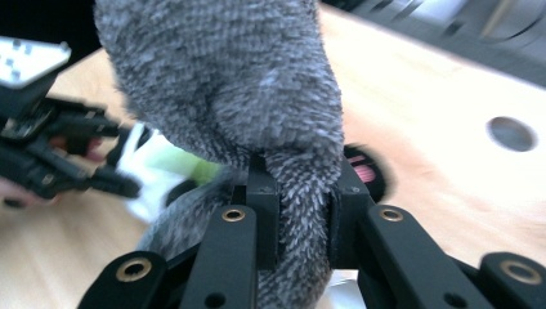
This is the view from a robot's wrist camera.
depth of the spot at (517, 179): 277 millimeters
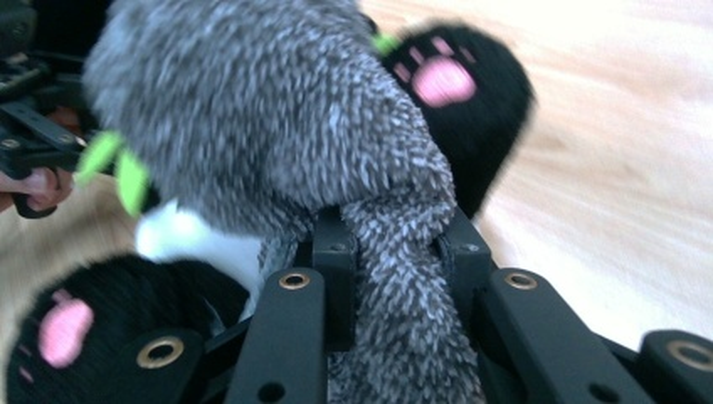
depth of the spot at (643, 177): 173 millimeters
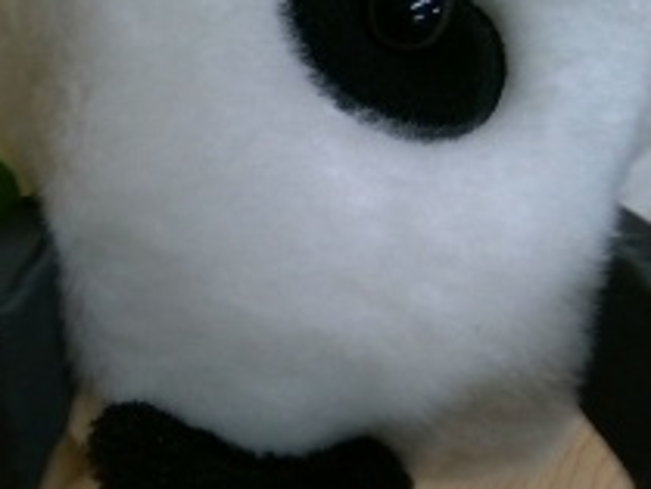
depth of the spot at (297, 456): 79 millimeters
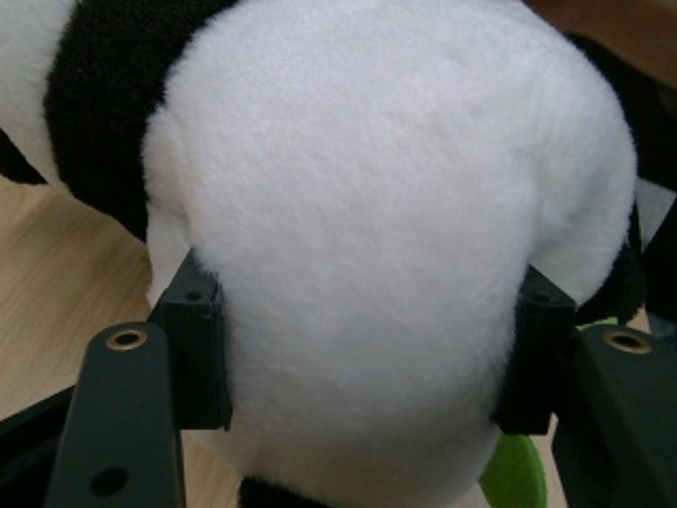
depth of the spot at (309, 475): 87 millimeters
